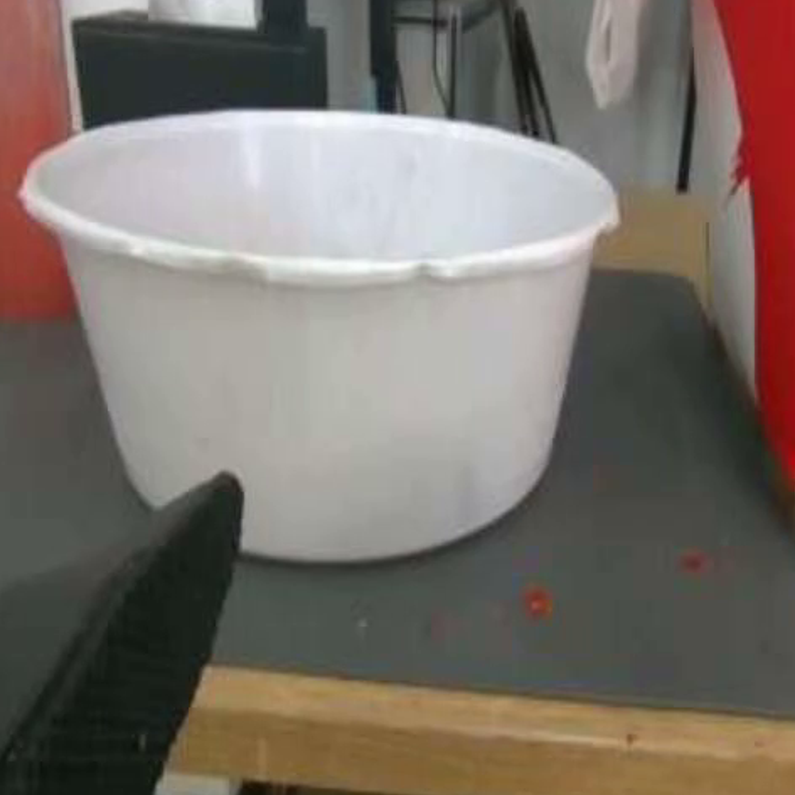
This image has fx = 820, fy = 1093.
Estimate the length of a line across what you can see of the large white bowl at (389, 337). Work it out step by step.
True span ≈ 17.5 cm
Edge pixels: (86, 331), (571, 342)
Apparent span = √((571 - 86)² + (342 - 331)²) = 485 px
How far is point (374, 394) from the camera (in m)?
0.271
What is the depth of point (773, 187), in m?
0.326
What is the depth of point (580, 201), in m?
0.367
